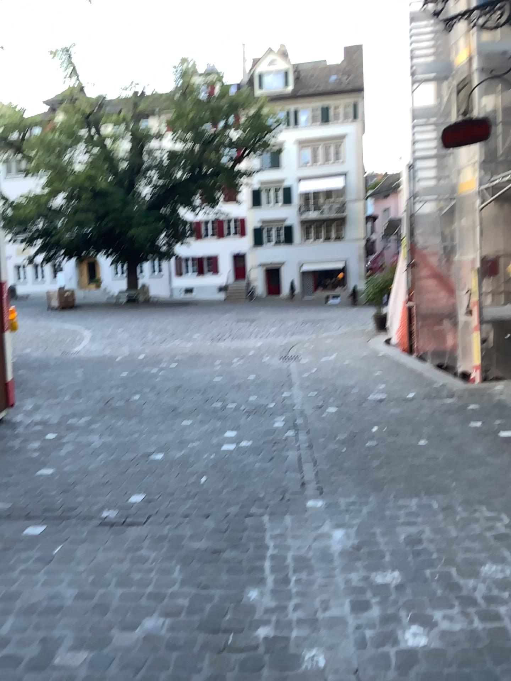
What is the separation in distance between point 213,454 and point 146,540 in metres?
1.28

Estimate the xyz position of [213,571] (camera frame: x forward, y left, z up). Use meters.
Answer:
(2.54, 0.19, -1.07)

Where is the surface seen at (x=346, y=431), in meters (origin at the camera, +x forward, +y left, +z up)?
(4.73, -0.77, -0.82)

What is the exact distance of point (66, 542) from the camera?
9.48ft

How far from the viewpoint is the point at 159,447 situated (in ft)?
14.1

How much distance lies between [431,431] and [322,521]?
202 centimetres

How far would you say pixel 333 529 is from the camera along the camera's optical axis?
2920 mm

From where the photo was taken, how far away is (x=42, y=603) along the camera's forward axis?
2.33 meters

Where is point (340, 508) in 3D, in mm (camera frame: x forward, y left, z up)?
(3193, -487, -989)

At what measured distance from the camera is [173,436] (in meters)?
4.52

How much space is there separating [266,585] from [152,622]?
1.65ft

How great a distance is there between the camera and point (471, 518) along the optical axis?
296 cm

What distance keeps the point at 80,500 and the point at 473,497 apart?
234 cm

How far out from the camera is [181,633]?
2113 mm

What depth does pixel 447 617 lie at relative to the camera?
2.13 metres

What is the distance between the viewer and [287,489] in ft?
11.5
